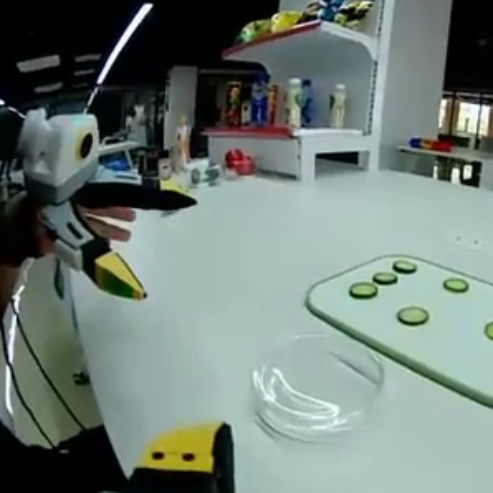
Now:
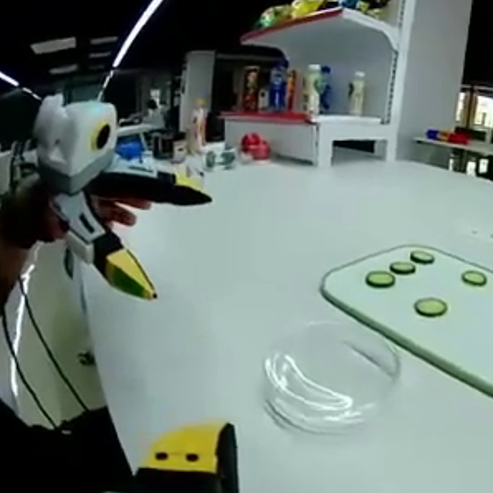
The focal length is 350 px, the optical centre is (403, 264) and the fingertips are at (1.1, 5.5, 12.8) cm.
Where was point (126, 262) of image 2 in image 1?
[115, 264]
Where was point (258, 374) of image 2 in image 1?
[247, 387]
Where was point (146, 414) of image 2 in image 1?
[141, 428]
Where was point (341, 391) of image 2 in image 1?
[328, 400]
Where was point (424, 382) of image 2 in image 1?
[408, 389]
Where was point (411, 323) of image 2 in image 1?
[394, 332]
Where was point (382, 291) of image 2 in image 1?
[365, 302]
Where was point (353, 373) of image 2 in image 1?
[338, 382]
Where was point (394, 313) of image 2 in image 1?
[377, 323]
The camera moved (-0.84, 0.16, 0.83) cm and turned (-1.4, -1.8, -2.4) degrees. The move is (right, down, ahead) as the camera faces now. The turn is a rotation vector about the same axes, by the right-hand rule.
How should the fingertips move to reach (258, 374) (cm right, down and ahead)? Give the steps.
In image 1: (247, 387)
Lens distortion: too large to triangulate
Depth: about 25.1 cm
Right of the camera: about -11.5 cm
Down from the camera: about 8.8 cm
From the fingertips = (right, down, depth) - fingertips = (-11.5, 8.8, 25.1) - (1.1, 5.5, 12.8) = (-12.6, 3.3, 12.3) cm
Would closing now pinch that exact spot? no
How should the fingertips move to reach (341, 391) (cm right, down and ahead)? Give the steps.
In image 1: (328, 400)
Lens distortion: too large to triangulate
Depth: about 25.0 cm
Right of the camera: about -4.7 cm
Down from the camera: about 9.6 cm
From the fingertips = (right, down, depth) - fingertips = (-4.7, 9.6, 25.0) - (1.1, 5.5, 12.8) = (-5.8, 4.1, 12.2) cm
Would closing now pinch that exact spot? no
